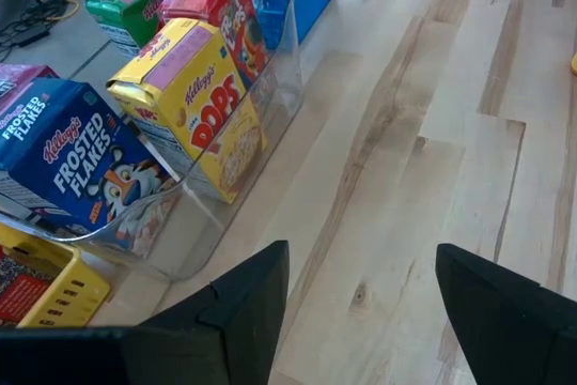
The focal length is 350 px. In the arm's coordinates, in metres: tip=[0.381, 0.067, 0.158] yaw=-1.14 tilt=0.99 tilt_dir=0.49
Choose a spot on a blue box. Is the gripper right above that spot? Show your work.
Blue box: pixel (74, 169)
Spot straight below the gripper: (368, 357)
Error right in the picture ≈ -0.177 m
Error up in the picture ≈ 0.089 m
Picture right, in the arm's axes = (cos(yaw), sin(yaw)) = (cos(-1.14), sin(-1.14)) = (0.418, -0.909)
Picture up, in the arm's axes = (-sin(yaw), cos(yaw)) = (0.909, 0.418)
Move = error right * picture right + error up * picture up = -0.177 * (0.418, -0.909) + 0.089 * (0.909, 0.418) = (0.007, 0.198) m
Goal = tip + move = (0.381, 0.067) + (0.007, 0.198) = (0.388, 0.265) m
Length of the move = sqrt(0.007^2 + 0.198^2) = 0.198 m
Lined up (within 0.02 m)? 0.198 >= 0.02, so no
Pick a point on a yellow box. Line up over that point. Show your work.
Yellow box: pixel (175, 89)
Spot straight below the gripper: (368, 357)
Error right in the picture ≈ -0.108 m
Error up in the picture ≈ 0.126 m
Picture right, in the arm's axes = (cos(yaw), sin(yaw)) = (cos(-1.14), sin(-1.14)) = (0.418, -0.909)
Picture up, in the arm's axes = (-sin(yaw), cos(yaw)) = (0.909, 0.418)
Move = error right * picture right + error up * picture up = -0.108 * (0.418, -0.909) + 0.126 * (0.909, 0.418) = (0.069, 0.151) m
Goal = tip + move = (0.381, 0.067) + (0.069, 0.151) = (0.450, 0.218) m
Length of the move = sqrt(0.069^2 + 0.151^2) = 0.166 m
Lined up before moving (within 0.02 m)? 0.166 >= 0.02, so no
